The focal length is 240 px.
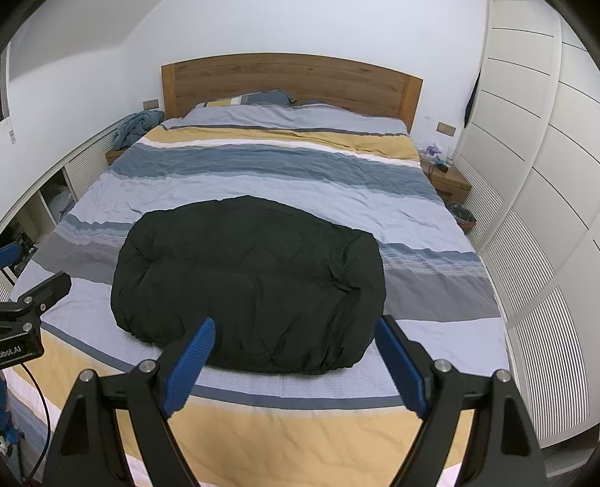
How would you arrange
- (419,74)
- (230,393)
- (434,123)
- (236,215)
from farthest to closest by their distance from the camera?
(434,123)
(419,74)
(236,215)
(230,393)

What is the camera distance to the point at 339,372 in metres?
0.396

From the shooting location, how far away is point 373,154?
3.733 ft

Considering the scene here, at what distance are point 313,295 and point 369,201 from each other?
520mm

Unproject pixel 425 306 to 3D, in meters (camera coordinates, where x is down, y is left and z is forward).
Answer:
(0.154, -0.311, 0.513)

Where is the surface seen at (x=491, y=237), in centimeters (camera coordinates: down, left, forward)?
(-4.9, -114.8, 108.1)

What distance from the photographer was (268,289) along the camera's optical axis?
40.0 centimetres

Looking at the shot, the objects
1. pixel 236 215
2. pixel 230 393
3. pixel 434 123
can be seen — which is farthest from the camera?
pixel 434 123

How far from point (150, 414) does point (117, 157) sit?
1.893 metres

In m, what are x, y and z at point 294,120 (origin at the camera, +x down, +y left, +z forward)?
(-0.694, 0.026, 1.213)

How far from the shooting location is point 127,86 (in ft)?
3.936

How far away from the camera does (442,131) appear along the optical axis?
4.411 ft

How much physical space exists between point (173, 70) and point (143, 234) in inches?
58.87

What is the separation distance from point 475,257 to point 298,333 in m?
0.664

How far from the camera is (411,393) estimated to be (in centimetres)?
6.9

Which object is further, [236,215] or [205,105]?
[205,105]

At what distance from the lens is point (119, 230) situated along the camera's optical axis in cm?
62.3

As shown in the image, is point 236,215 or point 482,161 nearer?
point 236,215

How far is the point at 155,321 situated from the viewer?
0.346m

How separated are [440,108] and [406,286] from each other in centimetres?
142.9

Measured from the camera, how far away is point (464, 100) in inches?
44.71

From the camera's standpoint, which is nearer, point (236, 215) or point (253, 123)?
point (236, 215)

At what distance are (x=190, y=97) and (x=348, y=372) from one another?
1.798 meters
